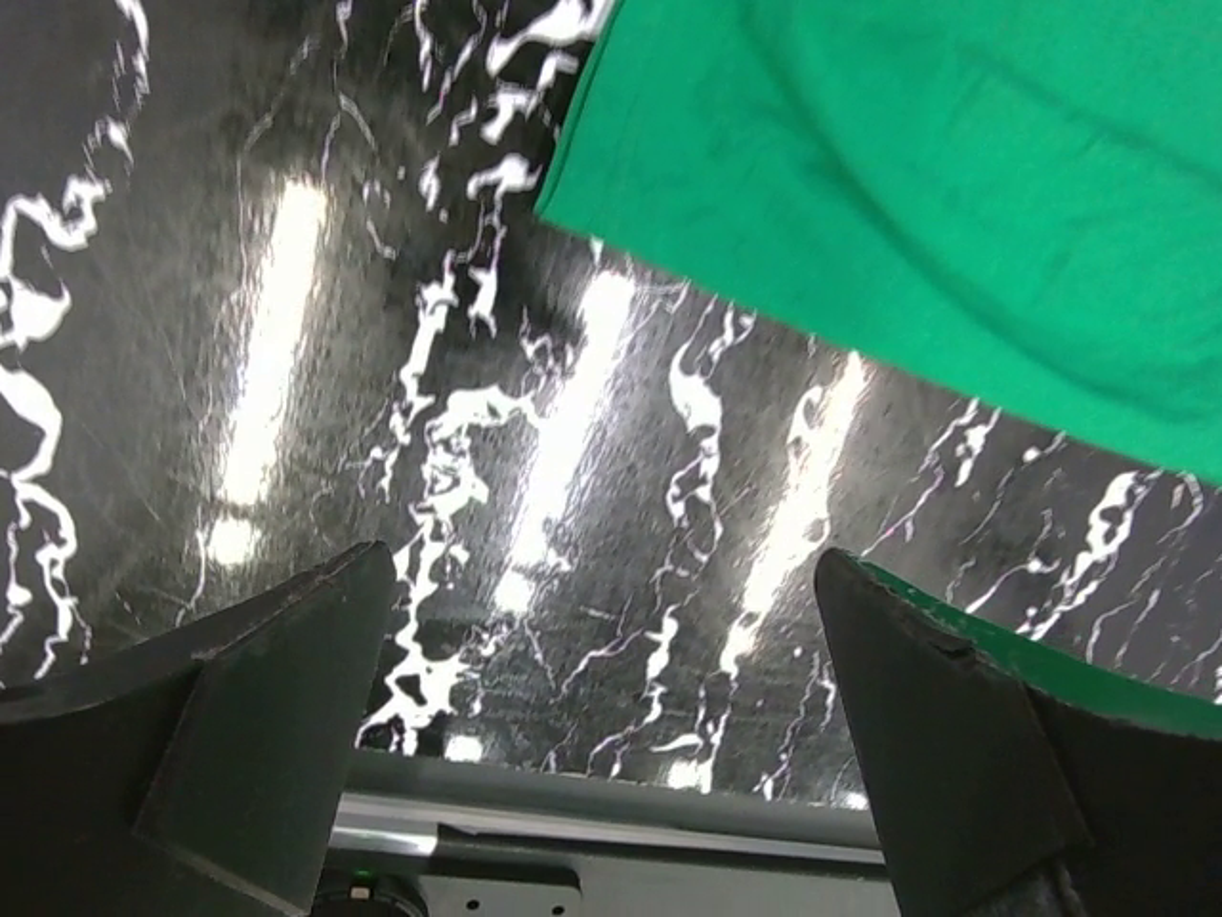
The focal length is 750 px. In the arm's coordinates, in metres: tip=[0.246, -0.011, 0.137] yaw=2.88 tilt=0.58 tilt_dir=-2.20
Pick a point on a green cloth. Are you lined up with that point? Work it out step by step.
Green cloth: pixel (961, 190)
Spot straight below the gripper: (527, 406)
Offset right in the picture ~ 0.160 m
Offset up in the picture ~ 0.076 m
Picture right, in the arm's axes = (cos(yaw), sin(yaw)) = (cos(2.88), sin(2.88)) = (-0.966, 0.259)
Picture up, in the arm's axes = (-sin(yaw), cos(yaw)) = (-0.259, -0.966)
Move = offset right * picture right + offset up * picture up = 0.160 * (-0.966, 0.259) + 0.076 * (-0.259, -0.966) = (-0.174, -0.032) m
Goal = tip + move = (0.246, -0.011) + (-0.174, -0.032) = (0.072, -0.043) m
Length of the move = sqrt((-0.174)**2 + (-0.032)**2) = 0.177 m
Lined up (within 0.02 m)? 0.177 >= 0.02, so no
